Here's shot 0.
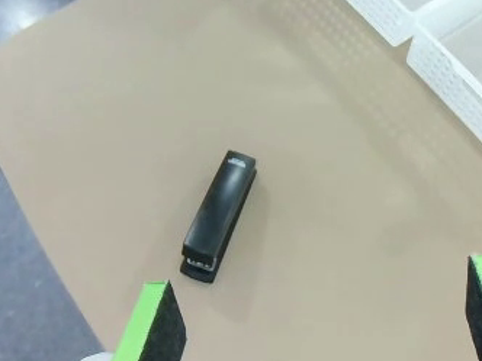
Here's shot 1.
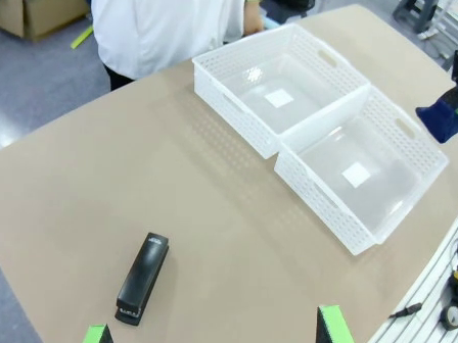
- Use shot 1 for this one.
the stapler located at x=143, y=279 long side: 122 mm
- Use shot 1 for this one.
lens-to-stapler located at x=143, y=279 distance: 444 mm
